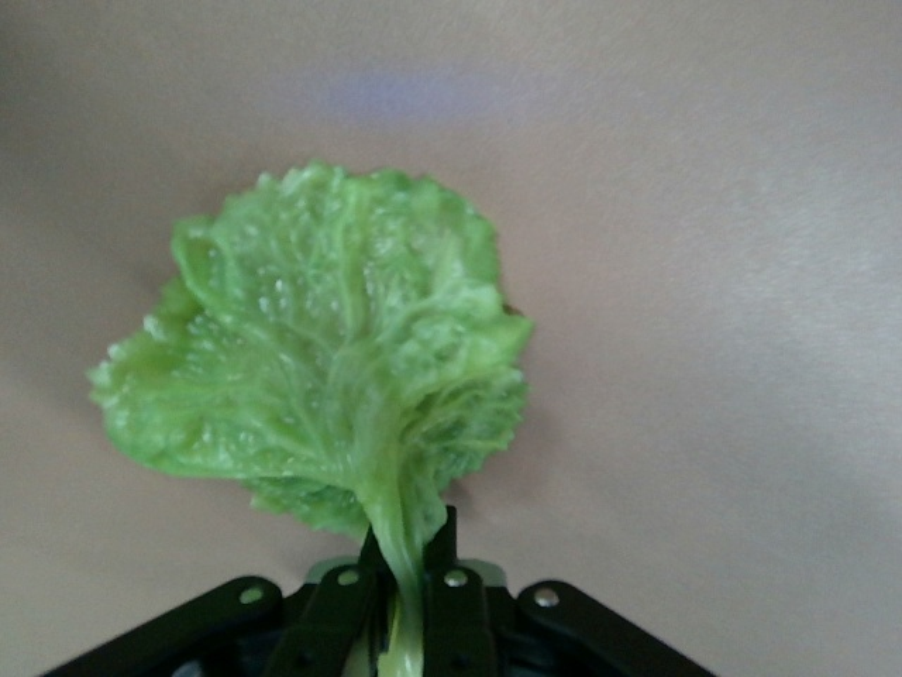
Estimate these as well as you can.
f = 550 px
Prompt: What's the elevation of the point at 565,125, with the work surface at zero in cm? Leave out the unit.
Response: 0.0

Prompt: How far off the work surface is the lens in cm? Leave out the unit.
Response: 13.3

